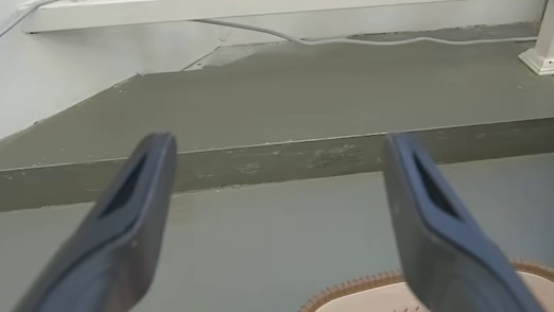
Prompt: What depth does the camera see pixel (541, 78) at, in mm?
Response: It's about 911 mm away.

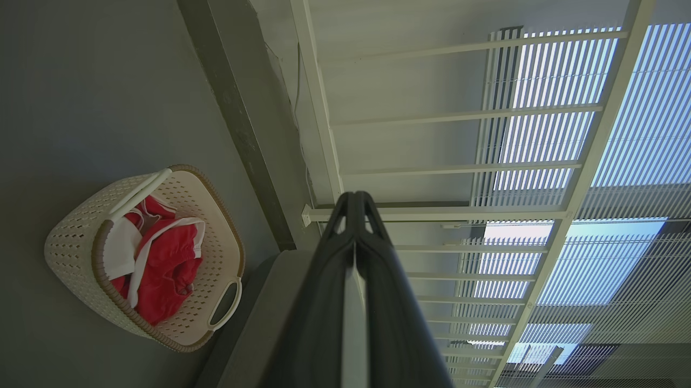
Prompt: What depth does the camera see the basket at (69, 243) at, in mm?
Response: It's about 309 mm away.

